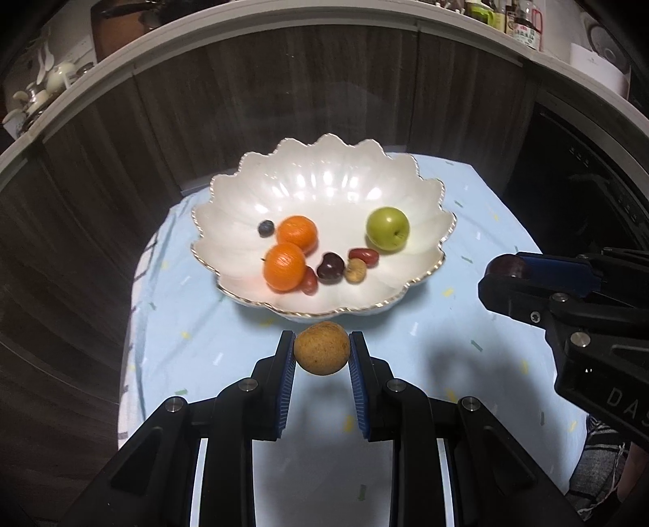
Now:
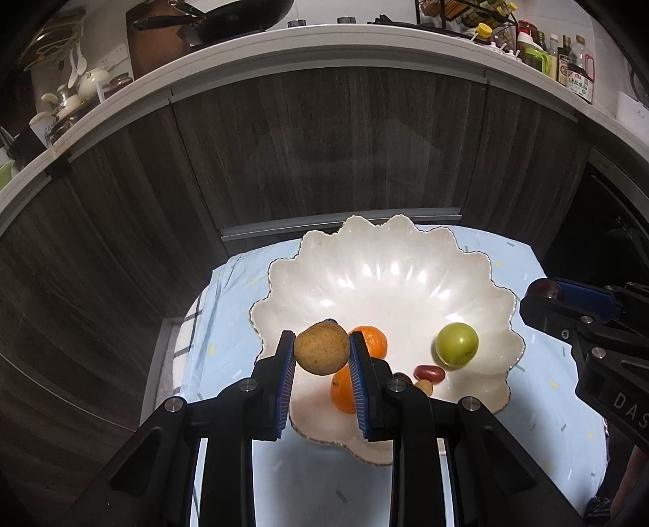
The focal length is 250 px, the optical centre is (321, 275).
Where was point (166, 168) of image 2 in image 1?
[130, 133]
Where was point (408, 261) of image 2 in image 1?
[342, 169]
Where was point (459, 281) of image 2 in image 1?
[390, 180]
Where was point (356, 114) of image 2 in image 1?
[294, 66]
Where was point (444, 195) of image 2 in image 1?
[386, 133]
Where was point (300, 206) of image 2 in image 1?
hidden
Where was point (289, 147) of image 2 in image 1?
[237, 100]
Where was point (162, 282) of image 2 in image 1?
[130, 249]
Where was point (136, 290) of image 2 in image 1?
[107, 262]
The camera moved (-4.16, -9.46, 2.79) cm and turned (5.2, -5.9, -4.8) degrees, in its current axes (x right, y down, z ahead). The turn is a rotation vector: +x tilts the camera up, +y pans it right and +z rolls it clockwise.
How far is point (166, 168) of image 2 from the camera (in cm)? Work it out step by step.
Same point in image 1: (130, 133)
Lens distortion: too large to triangulate
Depth ≈ 40.1 cm
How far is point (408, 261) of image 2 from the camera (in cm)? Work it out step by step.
Same point in image 1: (342, 169)
Lens distortion: too large to triangulate
Depth ≈ 31.6 cm
